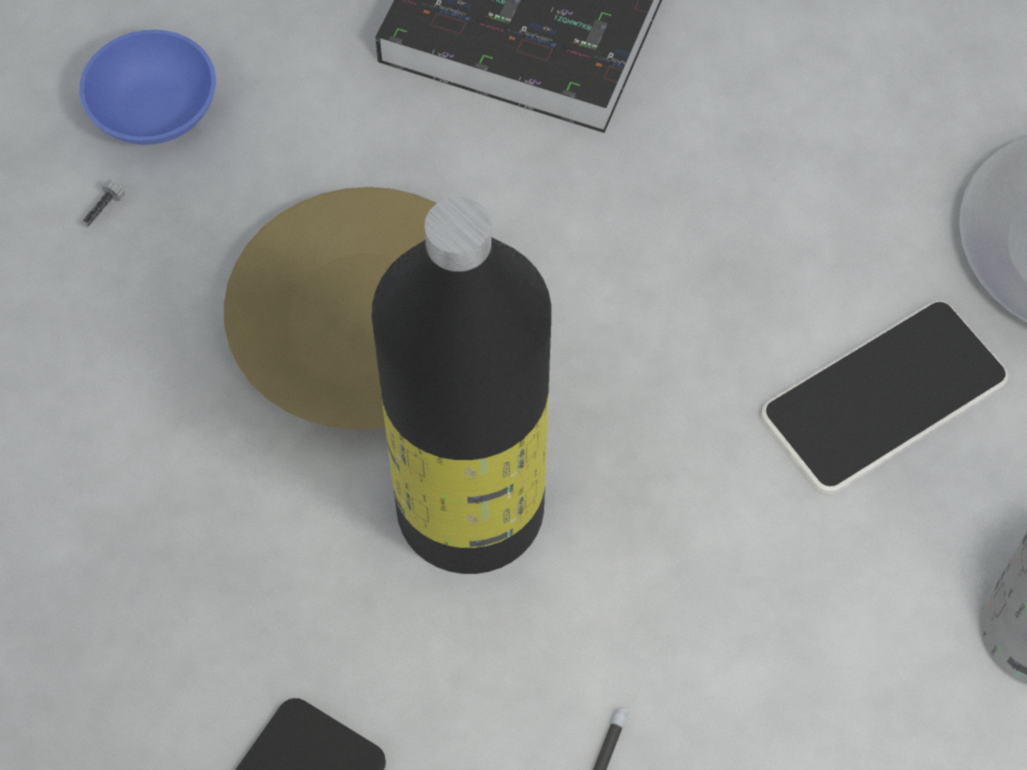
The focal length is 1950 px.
Range to the point at [205, 385]?
Options: 178.5 cm | 79.5 cm | 119.2 cm
119.2 cm
What depth does the camera see the bolt near [108, 196] at?
Options: 124.4 cm | 260.3 cm
124.4 cm
the depth at the point at [517, 483]?
Options: 104.5 cm | 62.0 cm | 36.8 cm
104.5 cm
i need the depth for the phone near [883, 396]
Options: 229.4 cm | 117.9 cm | 60.7 cm
117.9 cm
In this picture, how far from the camera is the bowl near [148, 86]?
Options: 26.8 cm | 58.8 cm | 129.0 cm
129.0 cm
